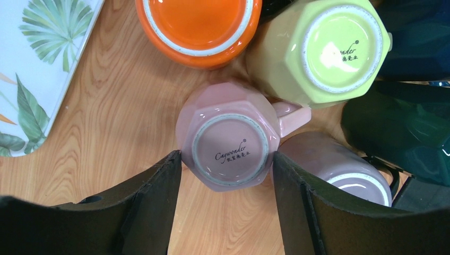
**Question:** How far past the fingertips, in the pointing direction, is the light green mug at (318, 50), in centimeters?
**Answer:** 3.6 centimeters

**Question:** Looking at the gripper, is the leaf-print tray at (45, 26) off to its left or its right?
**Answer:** left

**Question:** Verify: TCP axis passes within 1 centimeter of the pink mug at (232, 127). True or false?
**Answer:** false

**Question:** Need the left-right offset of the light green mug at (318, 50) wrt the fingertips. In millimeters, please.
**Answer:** 52 millimeters right

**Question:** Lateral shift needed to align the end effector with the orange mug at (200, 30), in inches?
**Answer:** 0.7 inches left

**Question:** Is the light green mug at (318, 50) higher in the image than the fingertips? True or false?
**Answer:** true

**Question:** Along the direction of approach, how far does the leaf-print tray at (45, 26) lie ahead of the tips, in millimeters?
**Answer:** 129 millimeters

